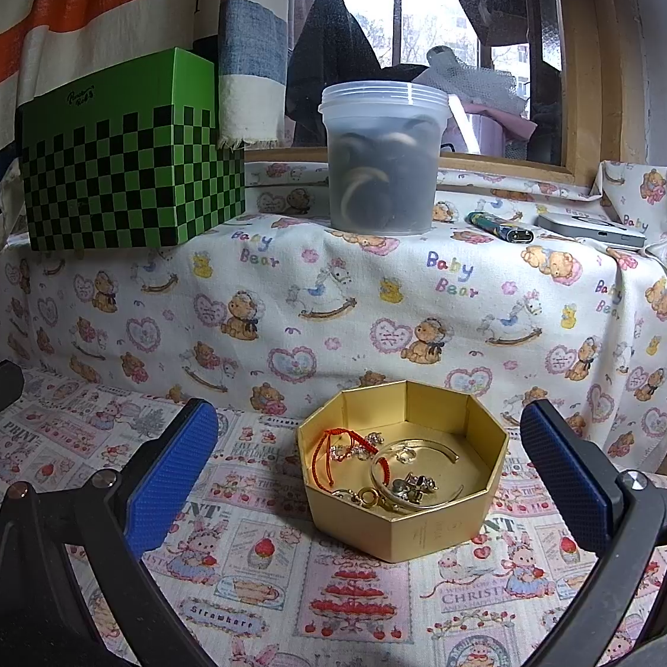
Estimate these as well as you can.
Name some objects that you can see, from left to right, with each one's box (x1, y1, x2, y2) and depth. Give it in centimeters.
- green black checkered box: [19, 49, 244, 251], 18.4 cm
- gold octagonal box: [297, 381, 508, 563], 22.5 cm
- translucent plastic bucket: [319, 81, 451, 235], 21.8 cm
- gold bangle: [371, 439, 464, 512], 18.5 cm
- white electronic device: [537, 212, 646, 249], 24.9 cm

